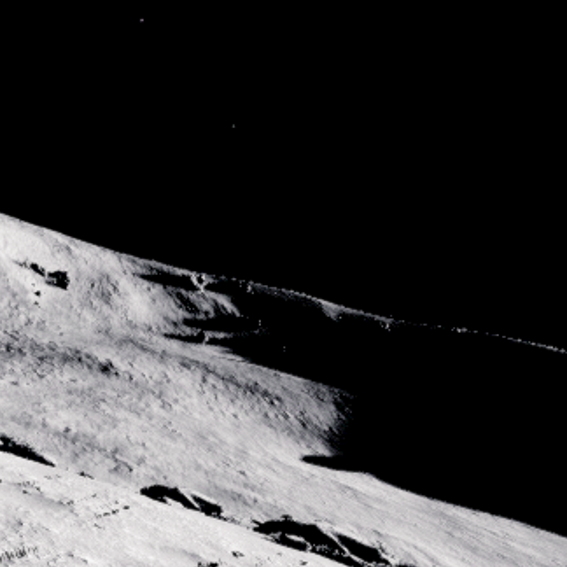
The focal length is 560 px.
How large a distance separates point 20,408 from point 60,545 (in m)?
42.4

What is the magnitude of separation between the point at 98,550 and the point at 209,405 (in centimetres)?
6395

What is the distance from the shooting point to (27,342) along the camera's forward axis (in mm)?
70280

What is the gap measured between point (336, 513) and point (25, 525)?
114 feet

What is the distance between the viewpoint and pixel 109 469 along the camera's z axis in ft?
104

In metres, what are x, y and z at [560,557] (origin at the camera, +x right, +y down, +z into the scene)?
(22.03, 21.82, 39.41)

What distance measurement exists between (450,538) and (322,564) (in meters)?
36.4

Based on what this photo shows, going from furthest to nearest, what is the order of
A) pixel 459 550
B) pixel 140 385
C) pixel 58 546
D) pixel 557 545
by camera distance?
1. pixel 140 385
2. pixel 557 545
3. pixel 459 550
4. pixel 58 546

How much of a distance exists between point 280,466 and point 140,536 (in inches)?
1839

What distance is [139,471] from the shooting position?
109ft

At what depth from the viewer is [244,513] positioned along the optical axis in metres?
29.5

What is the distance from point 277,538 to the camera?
22.4ft

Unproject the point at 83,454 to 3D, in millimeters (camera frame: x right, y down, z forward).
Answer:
(-11883, 10502, 33862)

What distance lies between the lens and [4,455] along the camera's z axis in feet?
20.8

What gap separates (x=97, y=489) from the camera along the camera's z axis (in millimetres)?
6055

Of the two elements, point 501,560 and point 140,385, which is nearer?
point 501,560

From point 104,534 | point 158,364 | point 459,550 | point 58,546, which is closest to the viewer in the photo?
point 58,546

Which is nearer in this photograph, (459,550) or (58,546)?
(58,546)

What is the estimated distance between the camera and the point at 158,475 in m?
33.5

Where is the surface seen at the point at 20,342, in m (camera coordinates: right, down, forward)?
(-30.40, 7.68, 69.25)

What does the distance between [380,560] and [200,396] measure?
61.3 metres

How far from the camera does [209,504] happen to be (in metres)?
10.0

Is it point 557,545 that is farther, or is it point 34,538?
point 557,545
